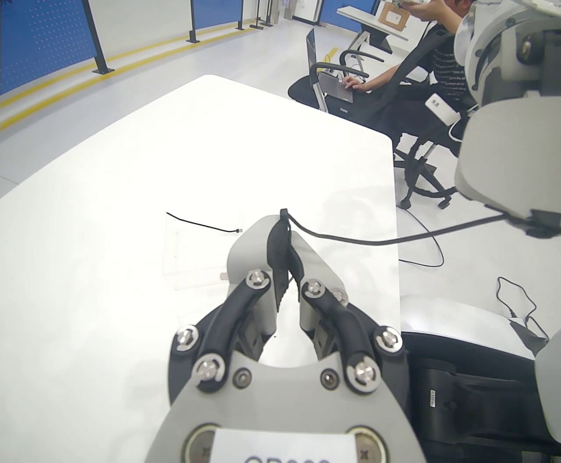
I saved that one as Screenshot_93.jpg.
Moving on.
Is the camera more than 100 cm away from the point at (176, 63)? yes
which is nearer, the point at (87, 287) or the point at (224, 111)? point at (87, 287)
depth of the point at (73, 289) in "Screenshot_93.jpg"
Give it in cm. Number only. 22.0
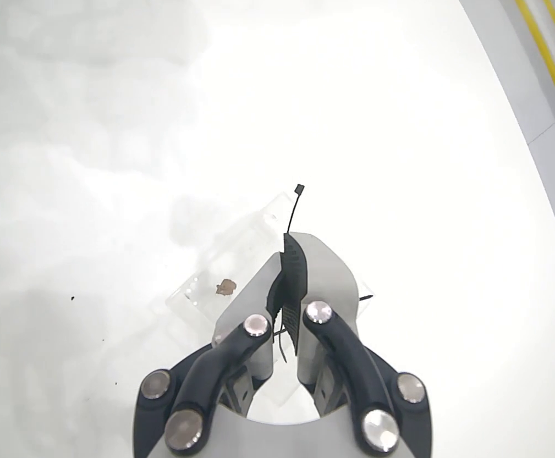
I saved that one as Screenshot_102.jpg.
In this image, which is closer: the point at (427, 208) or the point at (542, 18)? point at (427, 208)
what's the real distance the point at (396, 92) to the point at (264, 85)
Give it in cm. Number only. 12.3
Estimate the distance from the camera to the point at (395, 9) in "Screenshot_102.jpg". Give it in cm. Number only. 24.2
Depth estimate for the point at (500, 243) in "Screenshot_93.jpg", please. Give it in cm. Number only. 139.1
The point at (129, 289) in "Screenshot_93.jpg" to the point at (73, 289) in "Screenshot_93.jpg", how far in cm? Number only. 5.9
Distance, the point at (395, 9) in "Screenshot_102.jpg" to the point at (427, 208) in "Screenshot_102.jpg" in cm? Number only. 19.3
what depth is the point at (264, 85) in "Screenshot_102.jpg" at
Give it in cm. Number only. 20.9
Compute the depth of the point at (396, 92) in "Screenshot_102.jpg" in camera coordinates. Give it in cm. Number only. 23.9
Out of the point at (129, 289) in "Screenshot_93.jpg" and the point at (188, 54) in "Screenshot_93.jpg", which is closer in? point at (129, 289) in "Screenshot_93.jpg"
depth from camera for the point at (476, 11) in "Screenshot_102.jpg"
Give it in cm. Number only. 111.8
